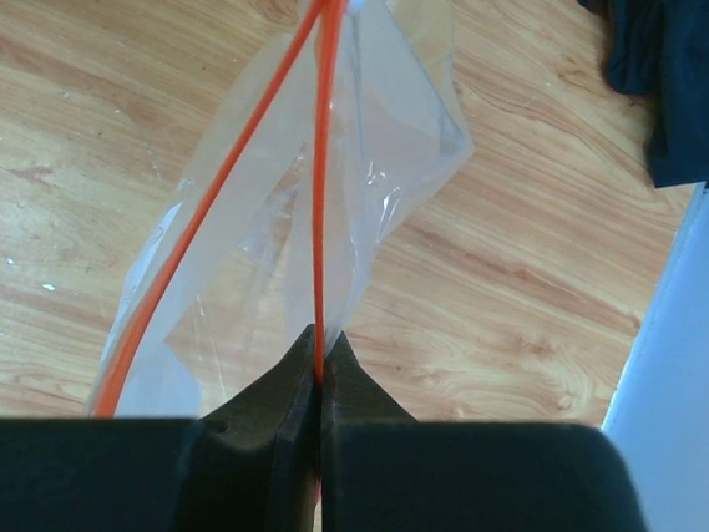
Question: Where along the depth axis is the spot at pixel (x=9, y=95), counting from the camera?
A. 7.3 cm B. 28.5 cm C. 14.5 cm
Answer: B

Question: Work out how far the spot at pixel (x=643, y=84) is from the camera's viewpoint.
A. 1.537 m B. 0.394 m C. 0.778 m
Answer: B

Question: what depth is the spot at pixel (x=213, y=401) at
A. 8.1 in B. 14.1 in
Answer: B

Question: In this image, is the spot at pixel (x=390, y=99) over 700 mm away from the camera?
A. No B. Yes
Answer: A

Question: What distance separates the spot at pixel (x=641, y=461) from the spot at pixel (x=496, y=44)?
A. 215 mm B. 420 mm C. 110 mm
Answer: B

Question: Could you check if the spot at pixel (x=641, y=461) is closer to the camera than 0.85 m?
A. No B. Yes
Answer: B

